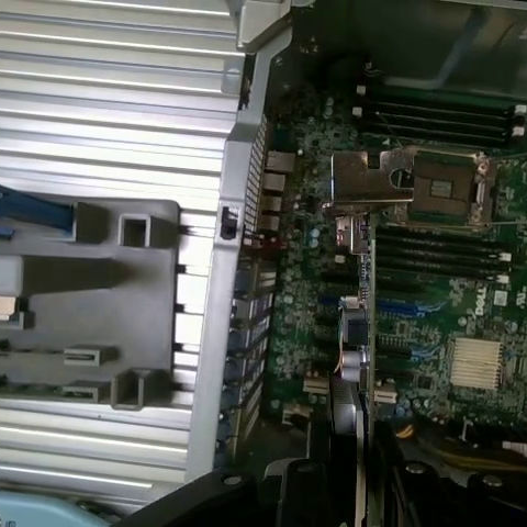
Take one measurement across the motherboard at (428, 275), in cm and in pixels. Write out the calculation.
Physical size ≈ 29.4 cm
Edge pixels: (422, 415), (437, 101)
Size in the image = sqrt((437 - 422)^2 + (415 - 101)^2) = 314 px
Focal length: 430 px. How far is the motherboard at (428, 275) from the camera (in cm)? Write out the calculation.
Distance = focal length * physical size / size in the image = 430 * 29.4 / 314 = 40.3 cm
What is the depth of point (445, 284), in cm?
40.4
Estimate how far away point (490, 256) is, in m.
0.398
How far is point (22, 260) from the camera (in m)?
0.293
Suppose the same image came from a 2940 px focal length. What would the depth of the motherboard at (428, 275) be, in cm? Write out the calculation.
Distance = focal length * physical size / size in the image = 2940 * 29.4 / 314 = 275.3 cm
